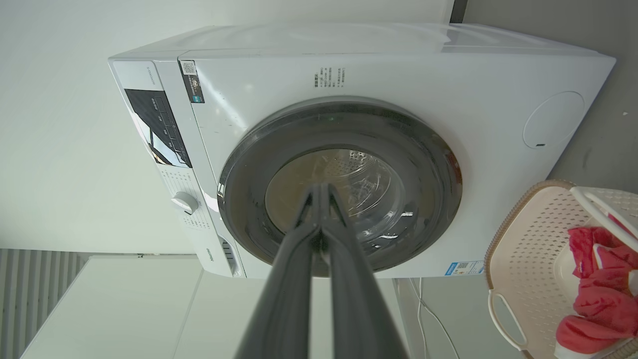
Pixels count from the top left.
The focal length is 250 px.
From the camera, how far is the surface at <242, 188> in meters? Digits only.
0.484
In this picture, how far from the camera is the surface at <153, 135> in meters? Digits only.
0.462
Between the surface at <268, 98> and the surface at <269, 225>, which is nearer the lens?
surface at <268, 98>
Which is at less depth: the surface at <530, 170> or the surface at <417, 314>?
surface at <530, 170>
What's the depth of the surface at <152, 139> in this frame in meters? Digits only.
0.468
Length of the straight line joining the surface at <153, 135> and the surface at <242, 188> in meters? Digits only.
0.193
